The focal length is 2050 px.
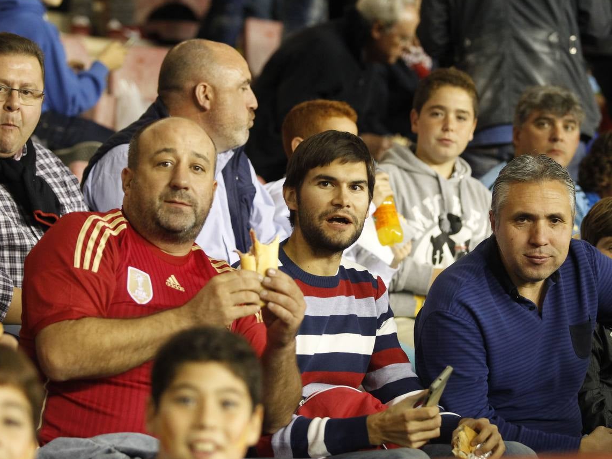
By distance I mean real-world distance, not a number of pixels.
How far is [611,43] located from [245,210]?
4.96 metres

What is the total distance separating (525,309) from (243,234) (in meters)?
2.05

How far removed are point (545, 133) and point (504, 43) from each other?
94 centimetres

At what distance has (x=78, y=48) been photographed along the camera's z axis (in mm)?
12564

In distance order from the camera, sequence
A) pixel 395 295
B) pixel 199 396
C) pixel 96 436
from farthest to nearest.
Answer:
1. pixel 395 295
2. pixel 96 436
3. pixel 199 396

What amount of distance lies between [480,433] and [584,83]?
6190 millimetres

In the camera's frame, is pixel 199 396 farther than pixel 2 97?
No

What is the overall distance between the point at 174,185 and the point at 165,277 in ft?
0.95

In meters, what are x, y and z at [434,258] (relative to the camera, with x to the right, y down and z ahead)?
(0.56, 0.12, 8.89)

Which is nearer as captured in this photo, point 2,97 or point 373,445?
point 373,445

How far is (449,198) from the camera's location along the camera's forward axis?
912 centimetres

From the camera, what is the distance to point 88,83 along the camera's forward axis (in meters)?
10.4

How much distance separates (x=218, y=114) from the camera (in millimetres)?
8237

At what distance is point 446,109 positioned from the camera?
939cm

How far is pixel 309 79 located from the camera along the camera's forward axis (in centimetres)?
1104

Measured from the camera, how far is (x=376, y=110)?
12379 millimetres

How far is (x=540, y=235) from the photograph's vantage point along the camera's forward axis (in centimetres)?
618

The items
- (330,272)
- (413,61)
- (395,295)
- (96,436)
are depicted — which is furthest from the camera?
(413,61)

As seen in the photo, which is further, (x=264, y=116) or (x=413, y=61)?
(x=413, y=61)

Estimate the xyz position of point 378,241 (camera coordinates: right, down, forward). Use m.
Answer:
(0.29, 0.05, 8.22)

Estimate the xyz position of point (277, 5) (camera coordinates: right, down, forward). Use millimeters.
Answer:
(-216, -1704, 15578)

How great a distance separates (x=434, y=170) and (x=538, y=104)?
1.08 m

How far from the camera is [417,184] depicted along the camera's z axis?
9.18 m
